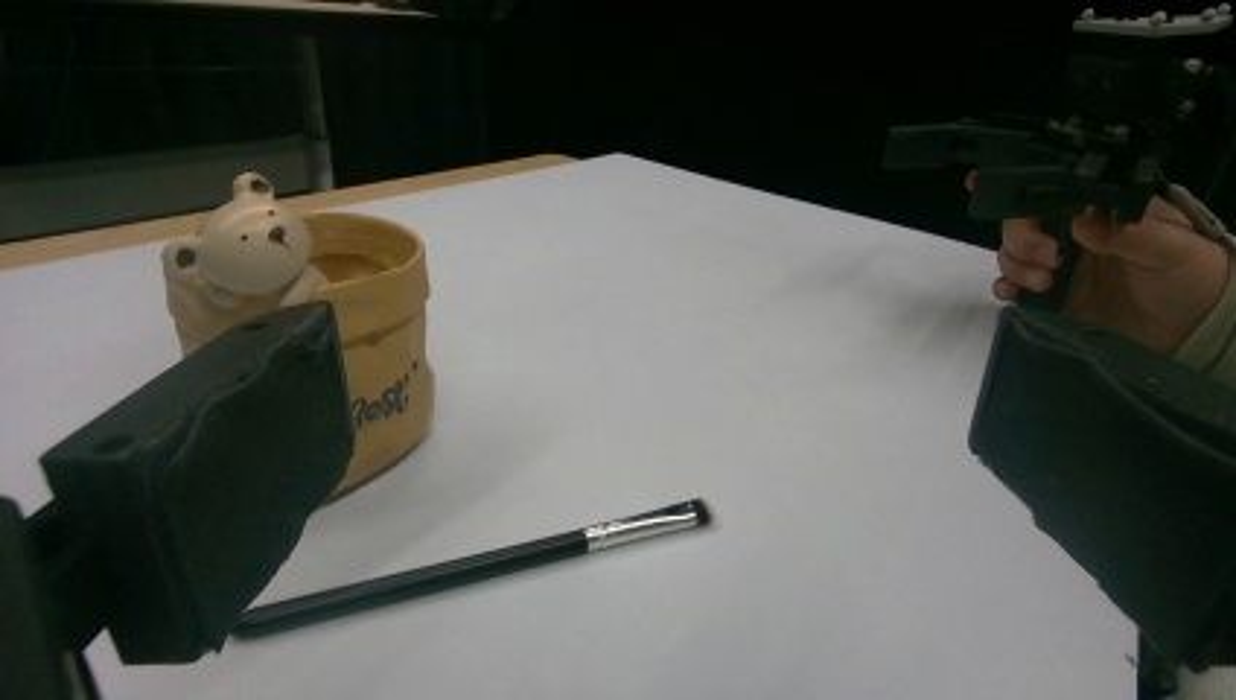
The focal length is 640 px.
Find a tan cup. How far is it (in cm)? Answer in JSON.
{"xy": [365, 258], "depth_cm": 24.1}
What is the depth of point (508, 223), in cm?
48.5
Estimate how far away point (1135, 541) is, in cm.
6.5
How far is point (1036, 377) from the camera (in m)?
0.076
